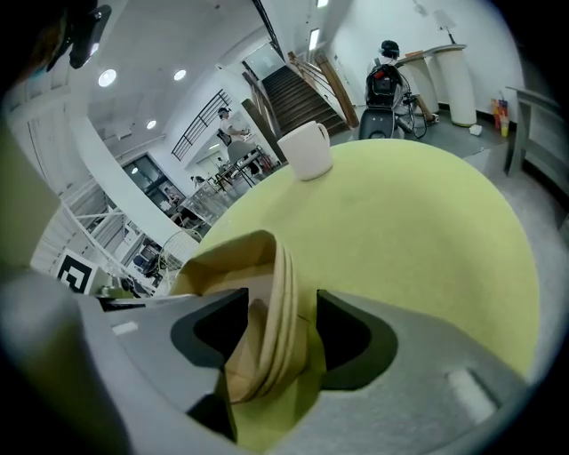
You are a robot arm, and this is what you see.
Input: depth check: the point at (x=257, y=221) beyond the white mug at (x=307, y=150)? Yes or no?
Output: yes
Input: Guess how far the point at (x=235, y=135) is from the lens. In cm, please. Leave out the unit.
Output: 224.3
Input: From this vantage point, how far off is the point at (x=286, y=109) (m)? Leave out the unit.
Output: 2.617
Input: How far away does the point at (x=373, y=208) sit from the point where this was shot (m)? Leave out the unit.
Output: 0.125
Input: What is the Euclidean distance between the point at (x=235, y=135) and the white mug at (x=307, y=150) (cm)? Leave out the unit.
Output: 274.8
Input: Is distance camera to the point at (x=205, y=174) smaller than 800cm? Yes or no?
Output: yes
